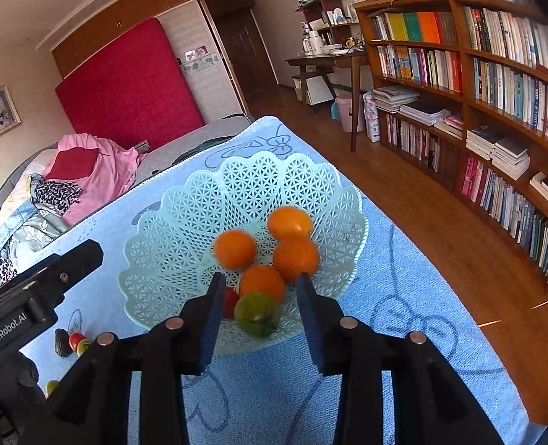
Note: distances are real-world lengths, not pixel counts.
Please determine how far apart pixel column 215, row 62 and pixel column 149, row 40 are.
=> Approximately 1001 millimeters
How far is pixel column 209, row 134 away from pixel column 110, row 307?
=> Approximately 1793 millimeters
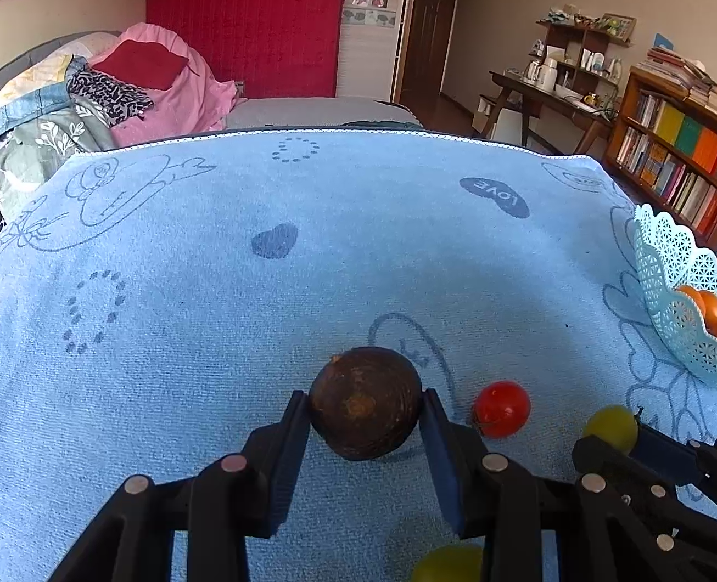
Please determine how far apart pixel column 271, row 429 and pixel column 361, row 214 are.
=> Approximately 188 millimeters
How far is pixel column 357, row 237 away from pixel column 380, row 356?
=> Approximately 129 millimeters
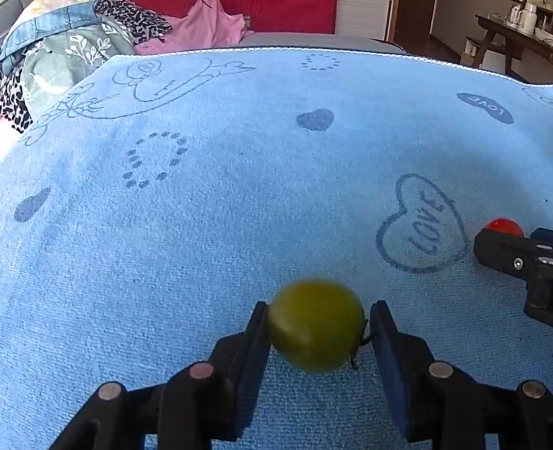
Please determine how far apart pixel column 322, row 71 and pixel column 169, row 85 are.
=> Approximately 171 millimeters
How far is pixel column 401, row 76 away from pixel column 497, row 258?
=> Approximately 296 millimeters
